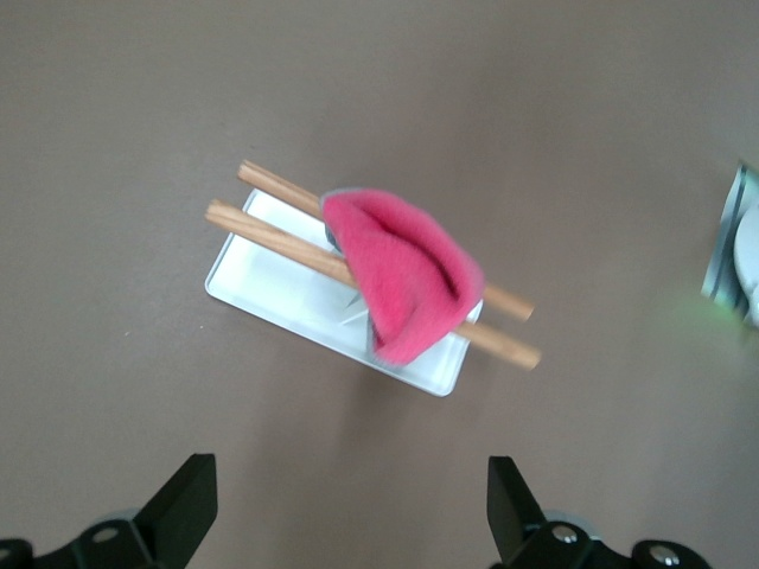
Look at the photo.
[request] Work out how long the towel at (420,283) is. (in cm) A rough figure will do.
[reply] It's 10 centimeters long.
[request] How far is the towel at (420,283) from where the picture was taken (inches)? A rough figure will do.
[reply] Around 11 inches.
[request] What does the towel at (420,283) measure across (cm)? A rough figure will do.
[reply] Around 6 centimeters, I'd say.
